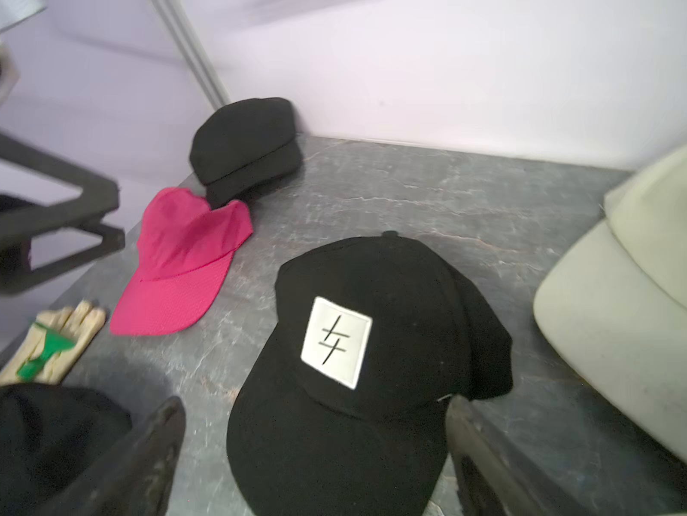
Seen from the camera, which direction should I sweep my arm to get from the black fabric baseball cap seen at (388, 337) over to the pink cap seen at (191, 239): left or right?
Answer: Left
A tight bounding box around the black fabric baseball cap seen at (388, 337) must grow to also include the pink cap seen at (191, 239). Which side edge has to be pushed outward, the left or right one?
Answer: Left
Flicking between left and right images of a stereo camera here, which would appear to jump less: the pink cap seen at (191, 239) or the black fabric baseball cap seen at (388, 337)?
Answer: The pink cap
